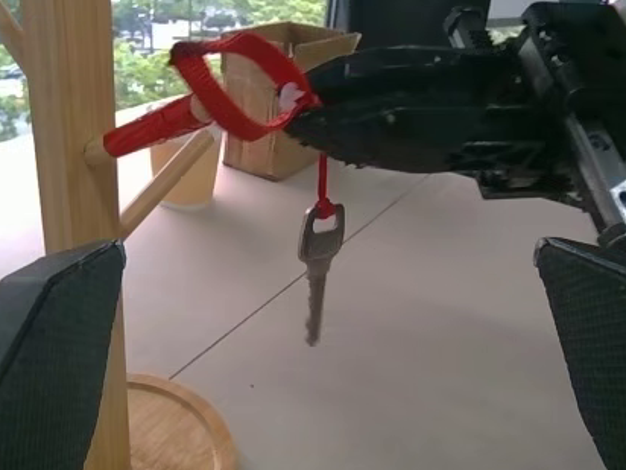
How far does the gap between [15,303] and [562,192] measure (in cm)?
17.7

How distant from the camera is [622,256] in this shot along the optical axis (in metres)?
0.09

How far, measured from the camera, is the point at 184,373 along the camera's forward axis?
1.176ft

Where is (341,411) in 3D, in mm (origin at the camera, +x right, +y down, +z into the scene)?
(16, 101, 346)

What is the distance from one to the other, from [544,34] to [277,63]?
0.08 m

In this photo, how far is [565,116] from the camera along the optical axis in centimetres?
16.8

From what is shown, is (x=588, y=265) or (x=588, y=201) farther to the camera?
(x=588, y=201)

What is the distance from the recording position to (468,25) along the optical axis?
0.21 metres

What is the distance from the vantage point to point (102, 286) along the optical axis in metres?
0.09

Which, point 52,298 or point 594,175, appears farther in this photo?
point 594,175

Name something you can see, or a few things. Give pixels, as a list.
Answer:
- red keychain (243, 84)
- key (315, 266)

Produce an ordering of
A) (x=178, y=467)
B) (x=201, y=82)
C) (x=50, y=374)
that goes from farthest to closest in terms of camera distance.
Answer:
(x=178, y=467) > (x=201, y=82) > (x=50, y=374)

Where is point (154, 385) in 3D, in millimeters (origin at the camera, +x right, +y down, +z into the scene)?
(-86, 81, 319)

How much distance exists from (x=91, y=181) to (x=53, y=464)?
0.13 meters

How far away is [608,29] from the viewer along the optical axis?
171 mm

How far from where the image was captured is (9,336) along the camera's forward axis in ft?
0.21

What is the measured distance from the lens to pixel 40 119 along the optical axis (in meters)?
0.18
